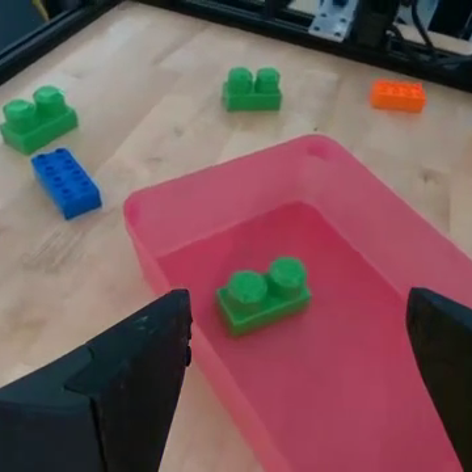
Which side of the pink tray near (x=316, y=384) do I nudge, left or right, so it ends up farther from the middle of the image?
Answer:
left
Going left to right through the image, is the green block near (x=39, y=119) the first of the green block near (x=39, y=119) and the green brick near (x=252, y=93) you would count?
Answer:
yes
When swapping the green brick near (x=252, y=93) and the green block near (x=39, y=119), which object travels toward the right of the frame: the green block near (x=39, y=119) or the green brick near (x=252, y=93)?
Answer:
the green block
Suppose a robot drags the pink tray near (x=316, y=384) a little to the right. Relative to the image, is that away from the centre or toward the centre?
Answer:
away from the centre
